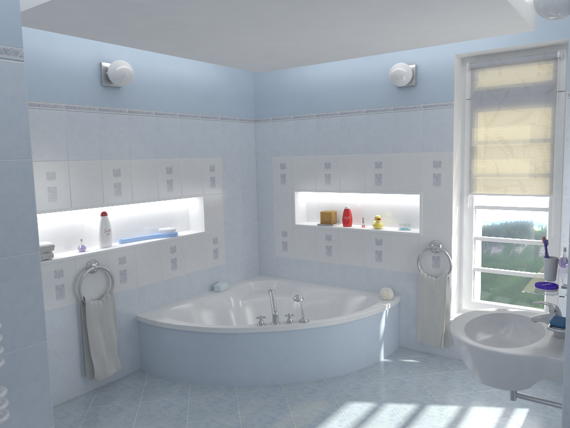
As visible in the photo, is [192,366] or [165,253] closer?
[192,366]

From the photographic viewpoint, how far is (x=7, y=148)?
66.1 inches

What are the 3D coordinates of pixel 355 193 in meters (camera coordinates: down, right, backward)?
(-0.19, 0.65, -4.59)

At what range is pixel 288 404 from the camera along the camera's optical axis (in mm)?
3330

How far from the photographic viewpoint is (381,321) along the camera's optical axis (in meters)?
3.97

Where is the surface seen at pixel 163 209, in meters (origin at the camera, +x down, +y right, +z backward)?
(-0.04, -1.06, -4.31)

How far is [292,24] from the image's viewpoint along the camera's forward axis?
281cm

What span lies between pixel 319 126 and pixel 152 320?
221 cm

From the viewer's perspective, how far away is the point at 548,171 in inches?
142

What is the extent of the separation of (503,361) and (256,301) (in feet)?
9.23

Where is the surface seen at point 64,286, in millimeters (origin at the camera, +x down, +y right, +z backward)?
(496, -1514, -3395)

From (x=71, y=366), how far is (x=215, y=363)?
100 centimetres

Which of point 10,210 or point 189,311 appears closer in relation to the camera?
point 10,210

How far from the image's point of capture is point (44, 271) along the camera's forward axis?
3272 mm

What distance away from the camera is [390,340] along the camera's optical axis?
13.5ft

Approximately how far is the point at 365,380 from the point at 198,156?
2317 millimetres

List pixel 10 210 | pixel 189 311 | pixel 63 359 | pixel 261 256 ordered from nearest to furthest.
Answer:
pixel 10 210
pixel 63 359
pixel 189 311
pixel 261 256

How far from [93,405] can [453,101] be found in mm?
3419

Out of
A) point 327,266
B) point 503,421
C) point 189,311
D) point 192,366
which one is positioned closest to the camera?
point 503,421

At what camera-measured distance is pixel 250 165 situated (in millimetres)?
4929

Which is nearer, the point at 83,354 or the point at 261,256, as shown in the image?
the point at 83,354

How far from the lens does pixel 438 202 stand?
3.94 m

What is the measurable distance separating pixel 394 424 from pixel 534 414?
903mm
